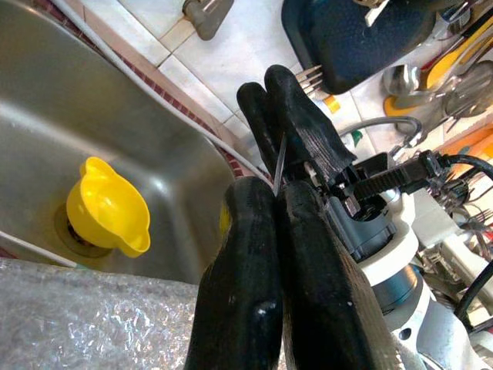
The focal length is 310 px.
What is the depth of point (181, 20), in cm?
47.9
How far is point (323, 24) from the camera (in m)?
0.525
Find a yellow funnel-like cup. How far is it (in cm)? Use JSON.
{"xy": [106, 210], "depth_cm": 42.5}
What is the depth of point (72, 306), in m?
0.136
